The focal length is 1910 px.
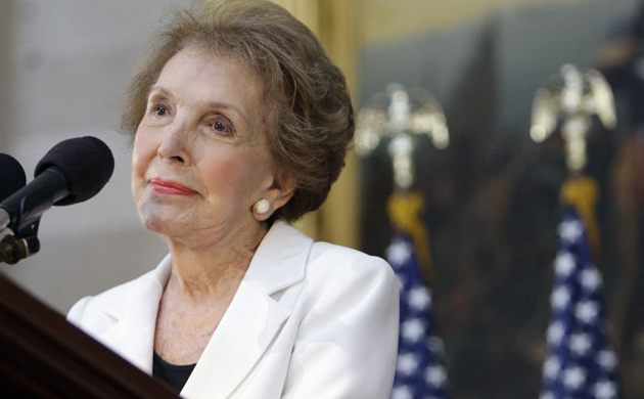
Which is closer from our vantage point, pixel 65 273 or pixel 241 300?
pixel 241 300

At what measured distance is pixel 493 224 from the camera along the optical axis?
541 inches

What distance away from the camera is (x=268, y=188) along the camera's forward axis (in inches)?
200

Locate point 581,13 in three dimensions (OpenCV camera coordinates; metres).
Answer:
(1.83, -1.31, 13.47)

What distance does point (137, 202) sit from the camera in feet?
15.7

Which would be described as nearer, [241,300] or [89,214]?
[241,300]

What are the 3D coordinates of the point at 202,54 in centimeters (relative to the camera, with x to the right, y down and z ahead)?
(-31, -38, 500)

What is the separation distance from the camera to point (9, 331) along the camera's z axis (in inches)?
88.3

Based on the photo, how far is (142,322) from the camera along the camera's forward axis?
496cm

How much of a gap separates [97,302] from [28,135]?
7.80 m

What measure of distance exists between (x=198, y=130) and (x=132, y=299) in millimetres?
596

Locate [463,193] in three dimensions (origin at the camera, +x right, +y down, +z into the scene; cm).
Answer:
(103, -4, 1396)

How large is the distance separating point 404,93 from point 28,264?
3139mm

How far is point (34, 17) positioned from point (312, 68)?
836 centimetres

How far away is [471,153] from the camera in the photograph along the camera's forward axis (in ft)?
45.8

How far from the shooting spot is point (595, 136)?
13.2m

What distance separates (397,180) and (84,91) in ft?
8.69

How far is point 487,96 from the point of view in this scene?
45.7 ft

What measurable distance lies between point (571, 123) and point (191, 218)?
8.83 m

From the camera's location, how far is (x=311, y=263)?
4.84 meters

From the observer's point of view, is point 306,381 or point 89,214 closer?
point 306,381
